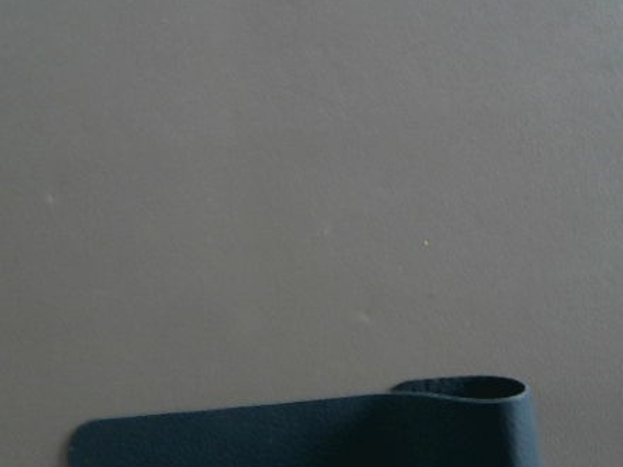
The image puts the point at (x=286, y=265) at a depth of 208 mm.
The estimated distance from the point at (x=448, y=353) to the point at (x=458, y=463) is 31 mm.
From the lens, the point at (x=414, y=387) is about 202 mm away.
